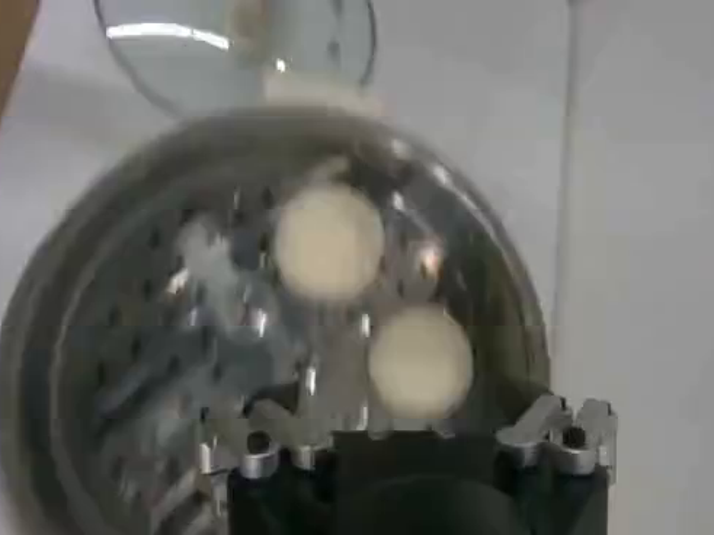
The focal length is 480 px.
Compute the depth of the spot at pixel (495, 44) in camera coordinates. Tell me briefly.

Close to 60.8 centimetres.

Let me know whether the spot at pixel (637, 66) is farther from the camera than 83 centimetres. Write 1 for yes and 0 for no.

0

distance the spot at pixel (637, 66) and the spot at pixel (19, 477)
Tell me briefly.

Approximately 66.0 centimetres.

